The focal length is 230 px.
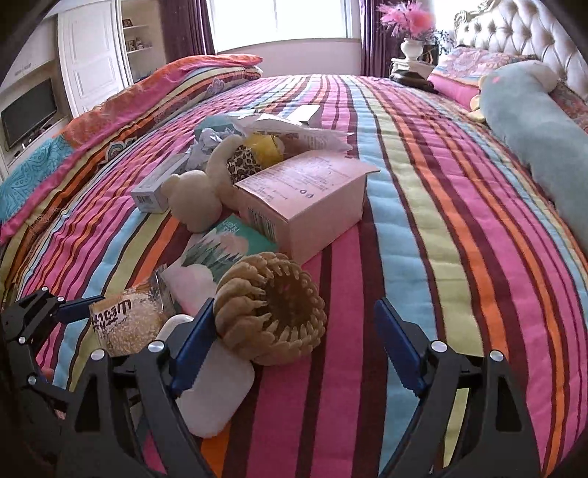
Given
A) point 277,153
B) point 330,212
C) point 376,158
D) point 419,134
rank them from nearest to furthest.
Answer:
point 330,212 → point 277,153 → point 376,158 → point 419,134

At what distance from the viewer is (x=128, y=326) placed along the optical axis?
0.367ft

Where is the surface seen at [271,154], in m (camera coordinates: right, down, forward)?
(-0.022, -0.070, 0.175)

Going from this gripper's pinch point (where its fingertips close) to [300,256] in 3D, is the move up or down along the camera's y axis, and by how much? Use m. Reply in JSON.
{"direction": "up", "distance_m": 0.026}

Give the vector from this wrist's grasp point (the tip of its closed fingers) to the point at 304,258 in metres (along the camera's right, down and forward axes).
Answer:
(0.003, -0.024, 0.022)

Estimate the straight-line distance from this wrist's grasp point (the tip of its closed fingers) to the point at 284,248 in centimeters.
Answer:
3.5

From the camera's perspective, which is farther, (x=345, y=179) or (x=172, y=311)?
(x=345, y=179)

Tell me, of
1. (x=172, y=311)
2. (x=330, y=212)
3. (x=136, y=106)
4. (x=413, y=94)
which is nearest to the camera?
(x=172, y=311)

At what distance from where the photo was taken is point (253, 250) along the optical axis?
141 millimetres

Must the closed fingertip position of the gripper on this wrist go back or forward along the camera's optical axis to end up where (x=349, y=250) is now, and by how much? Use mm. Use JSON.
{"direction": "forward", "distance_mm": 33}

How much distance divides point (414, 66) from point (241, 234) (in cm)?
160.2

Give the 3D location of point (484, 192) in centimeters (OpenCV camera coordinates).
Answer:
(23.6, -6.0, 20.7)

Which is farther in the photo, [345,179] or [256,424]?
[345,179]

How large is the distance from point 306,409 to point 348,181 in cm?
14.1

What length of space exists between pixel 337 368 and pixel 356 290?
5.2cm

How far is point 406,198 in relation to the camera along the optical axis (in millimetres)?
200

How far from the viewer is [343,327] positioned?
0.124m

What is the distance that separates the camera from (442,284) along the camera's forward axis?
0.439 feet

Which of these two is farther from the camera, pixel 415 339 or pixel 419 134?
pixel 419 134

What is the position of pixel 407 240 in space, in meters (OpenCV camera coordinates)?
(0.086, 0.000, 0.163)

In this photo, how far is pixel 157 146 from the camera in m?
0.381

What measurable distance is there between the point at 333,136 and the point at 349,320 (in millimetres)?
162

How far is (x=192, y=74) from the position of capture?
612 mm

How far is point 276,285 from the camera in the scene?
10.9cm

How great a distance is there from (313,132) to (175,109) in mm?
644

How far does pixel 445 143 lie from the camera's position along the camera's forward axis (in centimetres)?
29.8
